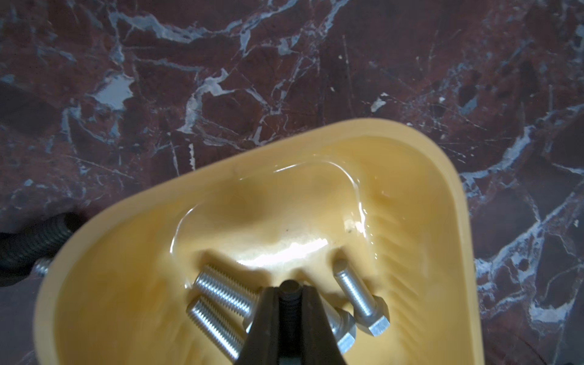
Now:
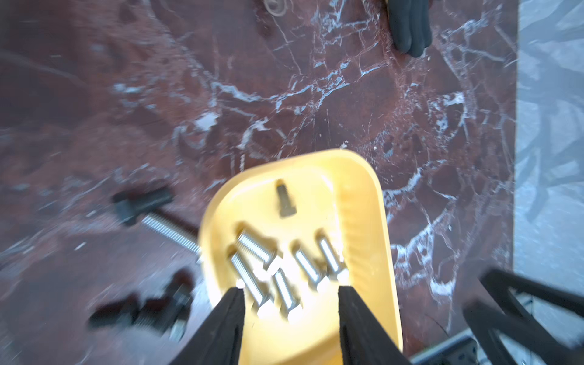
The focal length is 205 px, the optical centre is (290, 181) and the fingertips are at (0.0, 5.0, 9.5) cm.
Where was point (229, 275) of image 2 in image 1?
[189, 335]
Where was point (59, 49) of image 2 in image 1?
out of view
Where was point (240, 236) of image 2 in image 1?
[198, 278]
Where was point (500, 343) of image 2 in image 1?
out of view
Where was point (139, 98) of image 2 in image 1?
out of view
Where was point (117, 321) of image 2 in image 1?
out of view
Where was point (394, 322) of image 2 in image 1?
out of view
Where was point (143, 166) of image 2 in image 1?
[27, 184]
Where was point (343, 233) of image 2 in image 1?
[379, 254]
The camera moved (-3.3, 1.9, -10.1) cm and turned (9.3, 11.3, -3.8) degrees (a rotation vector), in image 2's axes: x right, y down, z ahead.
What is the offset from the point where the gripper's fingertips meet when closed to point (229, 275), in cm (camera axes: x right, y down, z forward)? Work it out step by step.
Match in image 1: (189, 335)
Lens distortion: small
Corrected for the turn = (189, 335) rotated by (-9.3, -11.3, 3.8) degrees = (93, 415)
Parallax in y = 415 - 275 = 140 px
Pixels from centre = 415 - 181 = 234 px
Depth = (focal length * move down - pixels from centre * move ahead) / parallax = (205 * 1.9 - 234 * (-10.1)) / 140 = (389.5 - (-2363.4)) / 140 = 2752.9 / 140 = 19.7 cm
Right of the camera: about -5.9 cm
Down from the camera: about 8.4 cm
From the fingertips = (right, down, depth) - fingertips = (-5.9, 8.4, 19.7) - (0.0, 5.0, 9.5) = (-5.9, 3.4, 10.2) cm
Would closing now pinch that exact spot? no
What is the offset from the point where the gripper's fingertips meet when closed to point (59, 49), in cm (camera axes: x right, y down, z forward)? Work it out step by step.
Match in image 1: out of view, so can't triangulate
Estimated depth: about 15.8 cm
Right of the camera: about -17.9 cm
Down from the camera: about -9.6 cm
From the fingertips = (right, down, depth) - fingertips = (-17.9, -9.6, 15.8) - (0.0, 5.0, 9.5) = (-17.9, -14.6, 6.3) cm
Would closing now pinch that exact spot? no
